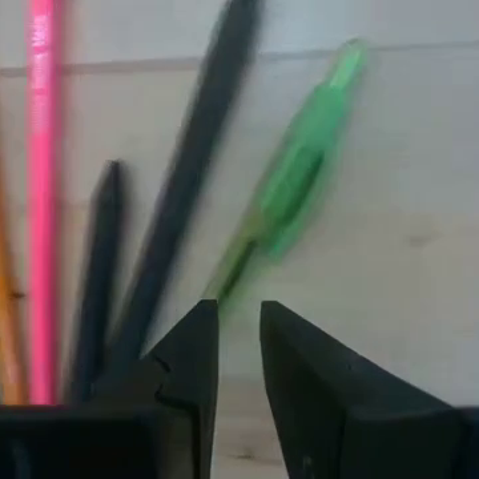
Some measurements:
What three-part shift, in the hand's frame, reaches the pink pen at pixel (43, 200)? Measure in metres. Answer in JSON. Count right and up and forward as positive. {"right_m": -0.061, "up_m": 0.020, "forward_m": 0.039}
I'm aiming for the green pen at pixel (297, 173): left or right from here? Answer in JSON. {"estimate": "right"}
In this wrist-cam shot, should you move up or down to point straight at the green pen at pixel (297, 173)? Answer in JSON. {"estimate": "up"}
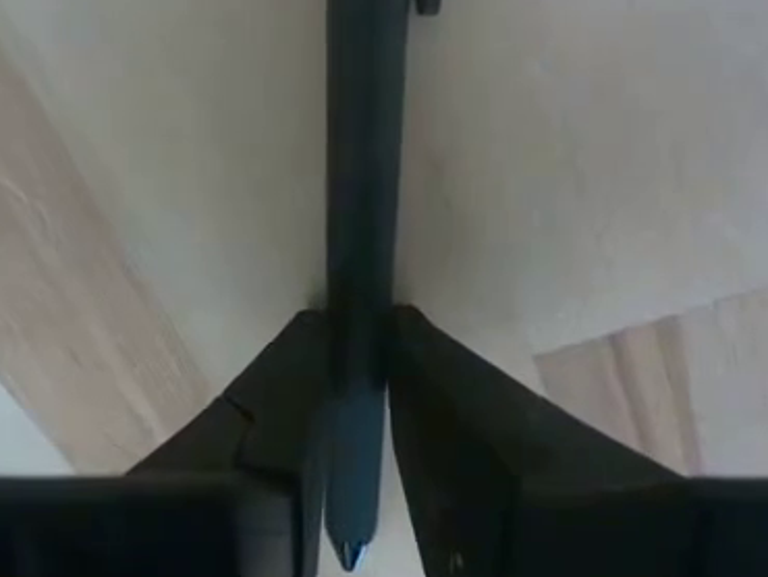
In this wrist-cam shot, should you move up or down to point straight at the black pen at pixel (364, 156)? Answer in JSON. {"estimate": "up"}
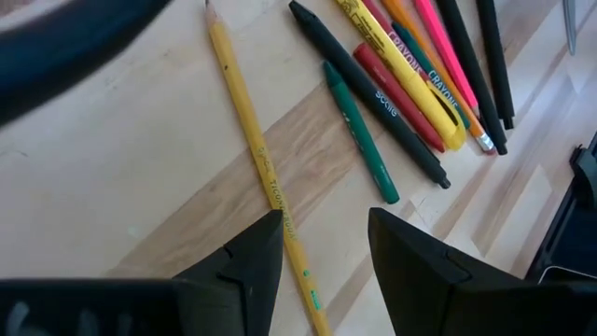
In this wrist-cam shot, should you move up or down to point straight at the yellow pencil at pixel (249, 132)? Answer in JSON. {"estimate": "up"}
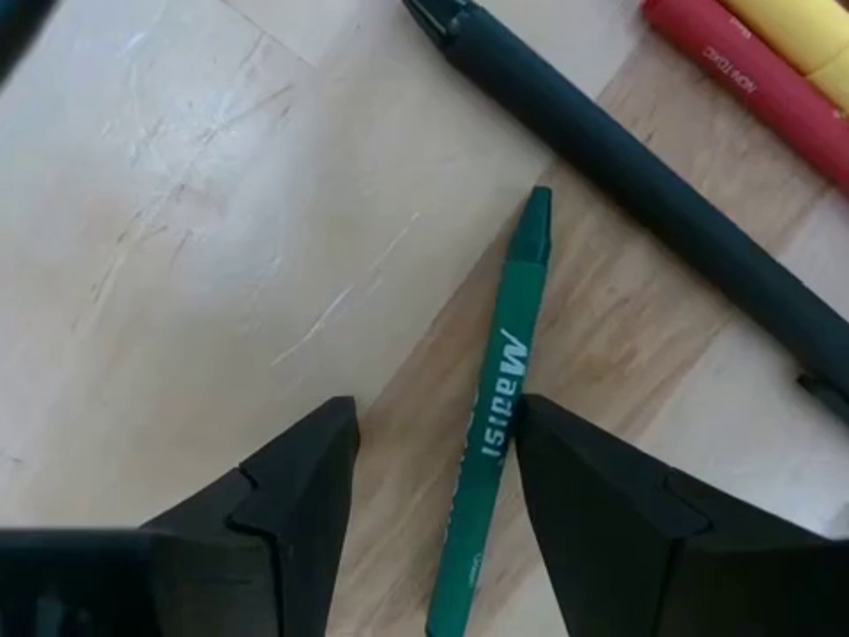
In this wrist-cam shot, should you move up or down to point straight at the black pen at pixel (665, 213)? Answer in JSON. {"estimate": "up"}
